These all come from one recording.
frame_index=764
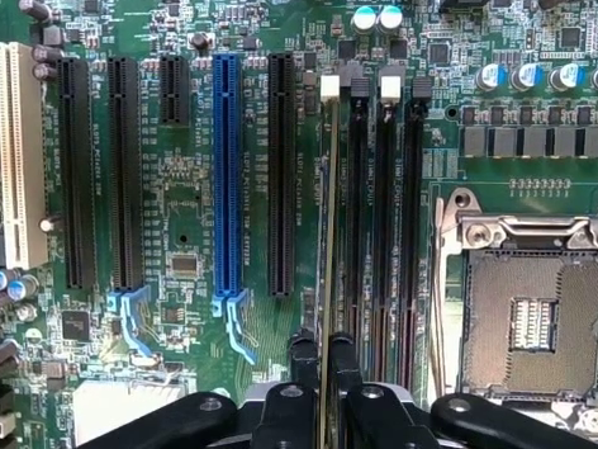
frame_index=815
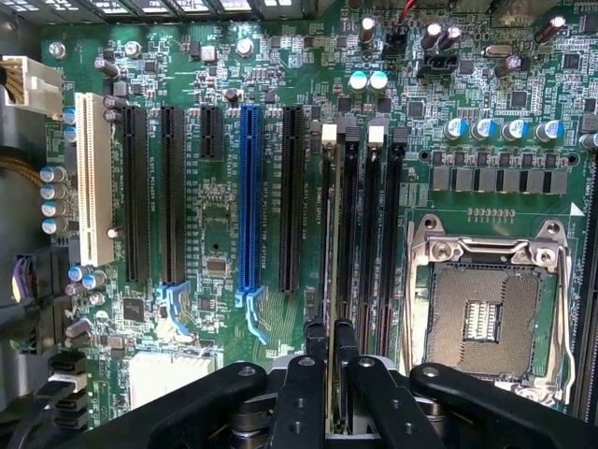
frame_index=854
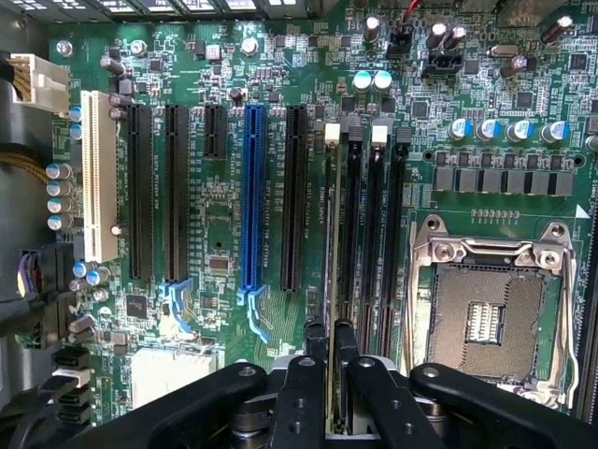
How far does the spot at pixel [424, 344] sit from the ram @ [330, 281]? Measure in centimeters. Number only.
5.6
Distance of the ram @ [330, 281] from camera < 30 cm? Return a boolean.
true
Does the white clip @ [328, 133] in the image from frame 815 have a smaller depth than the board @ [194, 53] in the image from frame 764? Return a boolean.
true
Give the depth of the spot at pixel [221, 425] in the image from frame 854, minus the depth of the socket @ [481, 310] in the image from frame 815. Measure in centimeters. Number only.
-8.4
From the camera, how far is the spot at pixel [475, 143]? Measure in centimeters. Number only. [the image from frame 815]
17.1
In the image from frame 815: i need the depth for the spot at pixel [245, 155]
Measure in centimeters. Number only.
17.6
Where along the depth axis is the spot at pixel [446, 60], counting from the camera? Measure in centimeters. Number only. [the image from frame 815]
16.4
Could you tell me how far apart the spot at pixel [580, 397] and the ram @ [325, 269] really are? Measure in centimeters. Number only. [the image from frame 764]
10.8
